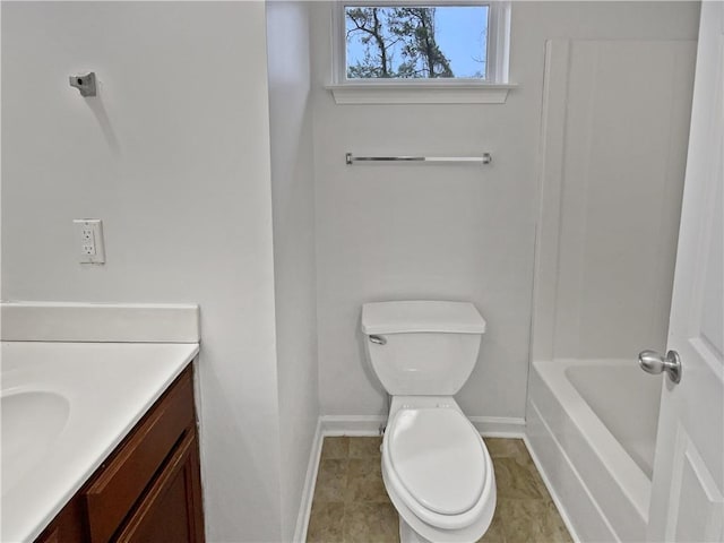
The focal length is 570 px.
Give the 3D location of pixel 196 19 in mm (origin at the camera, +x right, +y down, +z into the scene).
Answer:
(-384, -583, 1318)

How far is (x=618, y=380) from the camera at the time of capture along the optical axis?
245 centimetres

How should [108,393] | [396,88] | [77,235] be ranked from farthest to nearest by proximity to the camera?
1. [396,88]
2. [77,235]
3. [108,393]

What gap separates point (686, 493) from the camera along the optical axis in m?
1.09

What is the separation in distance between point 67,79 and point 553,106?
5.59 feet

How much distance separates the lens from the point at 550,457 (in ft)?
7.25

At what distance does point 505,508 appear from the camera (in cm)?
208

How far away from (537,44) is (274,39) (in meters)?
1.23

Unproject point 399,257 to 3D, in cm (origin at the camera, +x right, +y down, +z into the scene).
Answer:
(16, -6, 239)

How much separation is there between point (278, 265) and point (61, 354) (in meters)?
0.57

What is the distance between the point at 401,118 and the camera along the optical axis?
7.41 ft

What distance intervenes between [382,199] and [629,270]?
1075 millimetres

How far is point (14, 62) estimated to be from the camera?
53.2 inches

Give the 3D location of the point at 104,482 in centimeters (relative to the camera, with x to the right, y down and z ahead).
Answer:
(-45, 37, 99)

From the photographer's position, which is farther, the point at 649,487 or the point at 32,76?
the point at 649,487

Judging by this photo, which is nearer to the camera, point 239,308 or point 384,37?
point 239,308

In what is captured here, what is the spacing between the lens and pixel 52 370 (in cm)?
130

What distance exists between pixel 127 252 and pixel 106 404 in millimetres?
447

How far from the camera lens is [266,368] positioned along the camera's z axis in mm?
1495

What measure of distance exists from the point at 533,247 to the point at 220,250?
1.43 meters

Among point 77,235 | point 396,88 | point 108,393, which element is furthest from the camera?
point 396,88

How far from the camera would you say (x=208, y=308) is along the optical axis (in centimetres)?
146
